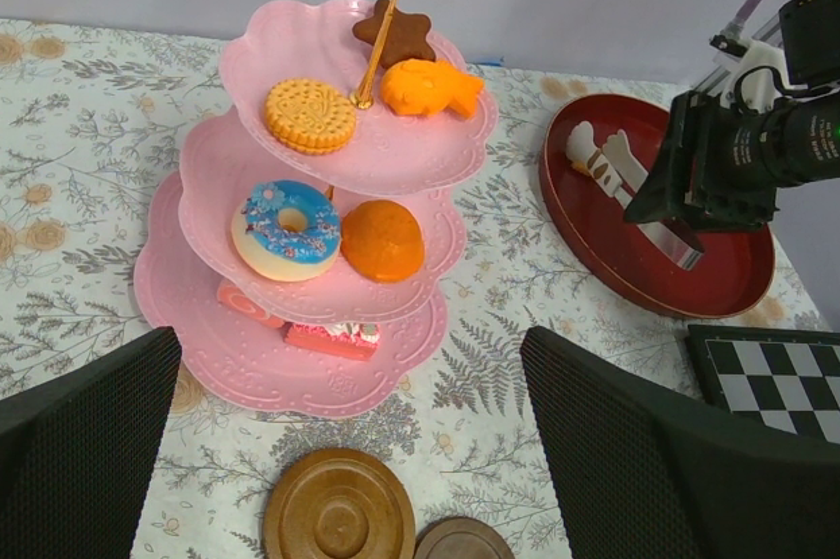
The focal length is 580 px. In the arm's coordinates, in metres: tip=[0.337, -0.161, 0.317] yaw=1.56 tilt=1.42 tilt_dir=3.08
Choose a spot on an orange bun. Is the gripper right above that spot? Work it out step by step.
Orange bun: pixel (384, 251)
Where the gripper would land: (227, 502)
Offset right in the image ~ 0.072 m
Offset up in the image ~ 0.142 m
Image right, in the arm's axes = (cos(yaw), sin(yaw)) = (cos(1.56), sin(1.56)) = (0.011, 1.000)
Image up, in the arm's axes = (-sin(yaw), cos(yaw)) = (-1.000, 0.011)
Move = offset right * image right + offset up * image up = 0.072 * (0.011, 1.000) + 0.142 * (-1.000, 0.011) = (-0.141, 0.074) m
Goal = tip + move = (0.337, -0.161) + (-0.141, 0.074) = (0.196, -0.087) m
Length of the move = sqrt((-0.141)**2 + 0.074**2) = 0.159 m
Lined up (within 0.02 m)? 0.159 >= 0.02, so no
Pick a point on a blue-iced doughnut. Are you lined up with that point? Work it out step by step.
Blue-iced doughnut: pixel (285, 221)
Where the gripper would land: (227, 502)
Offset right in the image ~ 0.004 m
Offset up in the image ~ 0.147 m
Image right, in the arm's axes = (cos(yaw), sin(yaw)) = (cos(1.56), sin(1.56)) = (0.011, 1.000)
Image up, in the arm's axes = (-sin(yaw), cos(yaw)) = (-1.000, 0.011)
Move = offset right * image right + offset up * image up = 0.004 * (0.011, 1.000) + 0.147 * (-1.000, 0.011) = (-0.147, 0.006) m
Goal = tip + move = (0.337, -0.161) + (-0.147, 0.006) = (0.190, -0.155) m
Length of the move = sqrt((-0.147)**2 + 0.006**2) = 0.147 m
Lined up (within 0.02 m)? 0.147 >= 0.02, so no
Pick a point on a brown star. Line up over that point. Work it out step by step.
Brown star: pixel (407, 46)
Where the gripper would land: (227, 502)
Offset right in the image ~ 0.054 m
Offset up in the image ~ 0.223 m
Image right, in the arm's axes = (cos(yaw), sin(yaw)) = (cos(1.56), sin(1.56)) = (0.011, 1.000)
Image up, in the arm's axes = (-sin(yaw), cos(yaw)) = (-1.000, 0.011)
Move = offset right * image right + offset up * image up = 0.054 * (0.011, 1.000) + 0.223 * (-1.000, 0.011) = (-0.222, 0.056) m
Goal = tip + move = (0.337, -0.161) + (-0.222, 0.056) = (0.115, -0.105) m
Length of the move = sqrt((-0.222)**2 + 0.056**2) = 0.229 m
Lined up before moving (within 0.02 m)? 0.229 >= 0.02, so no
